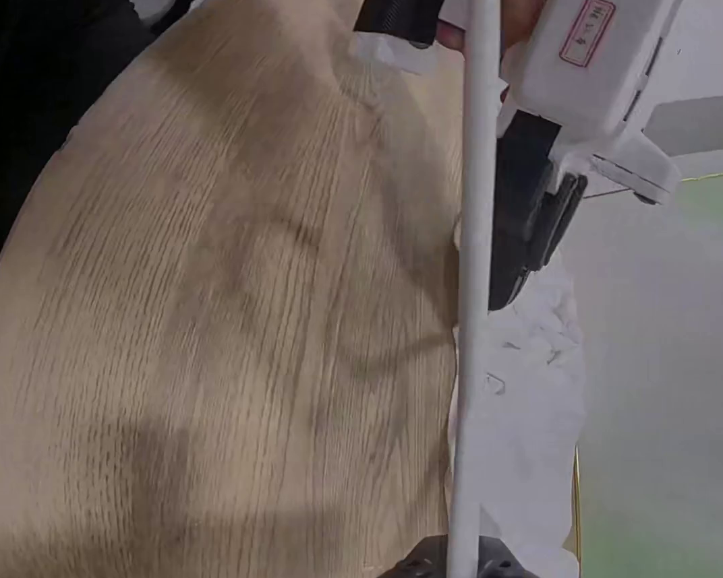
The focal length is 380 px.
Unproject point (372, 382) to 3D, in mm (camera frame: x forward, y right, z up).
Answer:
(208, 5, -51)

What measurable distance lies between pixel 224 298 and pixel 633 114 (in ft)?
0.637

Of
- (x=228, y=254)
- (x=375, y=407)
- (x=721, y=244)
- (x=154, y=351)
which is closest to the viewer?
(x=154, y=351)

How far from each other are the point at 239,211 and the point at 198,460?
0.104 m

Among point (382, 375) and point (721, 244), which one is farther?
point (721, 244)

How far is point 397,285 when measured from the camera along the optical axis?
25.2cm

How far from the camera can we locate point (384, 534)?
17.8 cm

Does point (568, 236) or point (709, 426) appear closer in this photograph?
point (709, 426)

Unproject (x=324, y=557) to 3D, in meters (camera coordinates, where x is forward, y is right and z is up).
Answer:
(0.147, -0.024, -0.119)

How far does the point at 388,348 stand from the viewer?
0.227 meters

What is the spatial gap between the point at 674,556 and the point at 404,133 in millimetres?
724

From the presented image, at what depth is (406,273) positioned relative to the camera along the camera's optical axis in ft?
0.862

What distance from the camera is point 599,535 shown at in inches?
18.17

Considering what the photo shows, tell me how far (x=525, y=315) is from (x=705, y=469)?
449 millimetres

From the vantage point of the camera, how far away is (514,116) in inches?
6.66

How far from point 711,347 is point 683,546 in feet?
1.186

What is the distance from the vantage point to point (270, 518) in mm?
136

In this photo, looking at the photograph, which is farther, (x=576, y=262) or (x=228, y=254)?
(x=576, y=262)

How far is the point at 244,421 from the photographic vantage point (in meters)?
0.144

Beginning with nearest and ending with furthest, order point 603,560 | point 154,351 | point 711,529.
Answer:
point 154,351 → point 711,529 → point 603,560

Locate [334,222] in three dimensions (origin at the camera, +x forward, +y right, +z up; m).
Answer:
(0.218, -0.016, 0.037)

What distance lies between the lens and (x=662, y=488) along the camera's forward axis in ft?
1.396

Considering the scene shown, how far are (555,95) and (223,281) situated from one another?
16.3 centimetres
